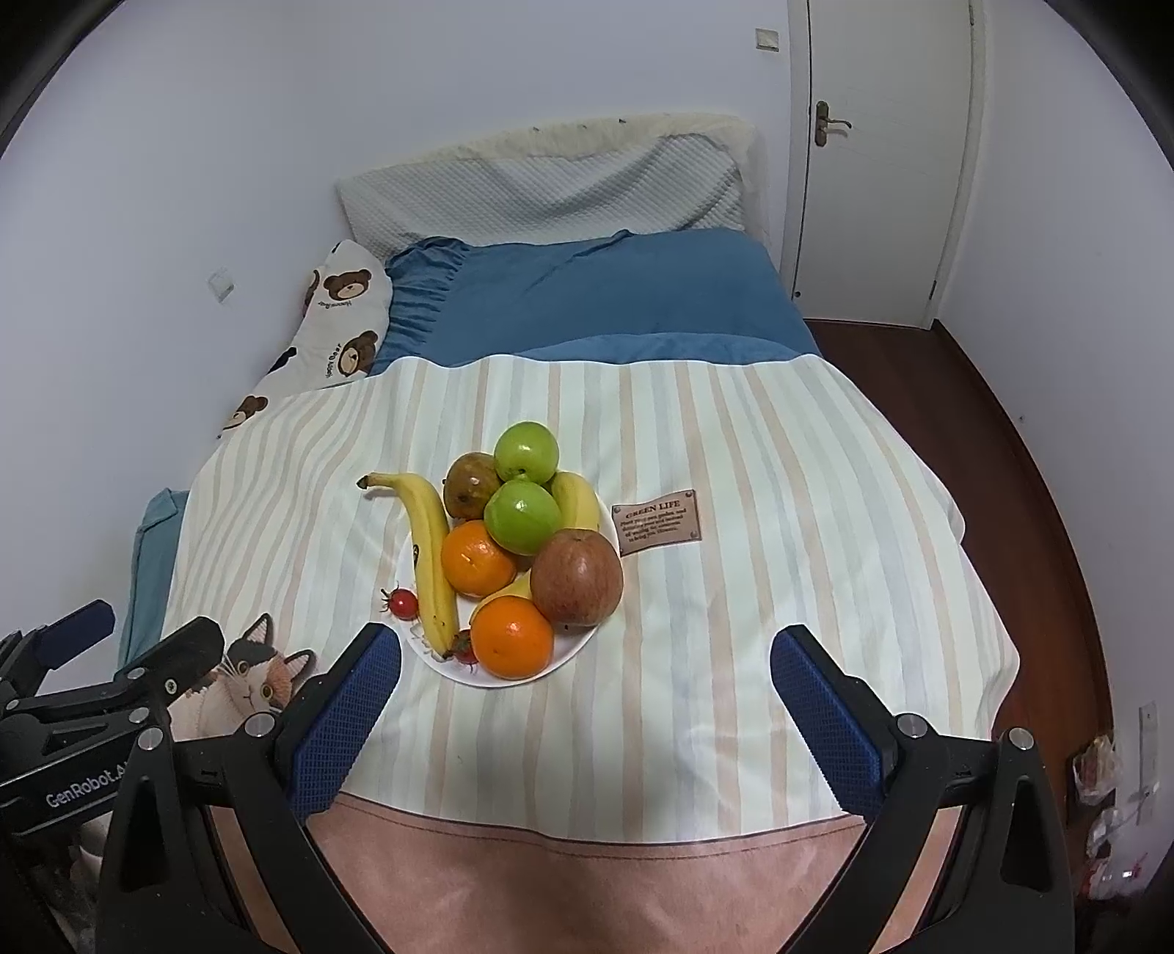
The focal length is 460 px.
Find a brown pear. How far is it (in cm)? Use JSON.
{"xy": [470, 485], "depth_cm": 37.7}
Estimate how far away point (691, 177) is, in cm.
129.1
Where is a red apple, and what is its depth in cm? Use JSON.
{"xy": [577, 578], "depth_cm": 30.5}
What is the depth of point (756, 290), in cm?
115.7
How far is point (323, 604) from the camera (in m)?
0.381
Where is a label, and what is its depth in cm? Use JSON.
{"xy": [655, 522], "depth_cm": 38.3}
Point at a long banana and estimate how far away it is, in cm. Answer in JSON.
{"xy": [430, 555], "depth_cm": 38.0}
